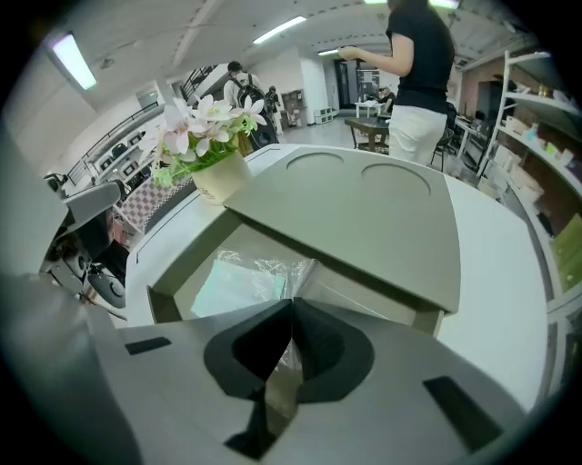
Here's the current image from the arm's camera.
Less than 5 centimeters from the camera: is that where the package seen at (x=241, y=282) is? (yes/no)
no
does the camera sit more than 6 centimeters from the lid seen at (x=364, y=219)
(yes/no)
yes
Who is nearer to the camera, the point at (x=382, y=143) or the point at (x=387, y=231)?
the point at (x=387, y=231)
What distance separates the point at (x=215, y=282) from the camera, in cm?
about 13.5 centimeters
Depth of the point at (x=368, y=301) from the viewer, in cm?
about 9.8 centimeters
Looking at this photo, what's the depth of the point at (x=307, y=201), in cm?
about 12.8 centimeters
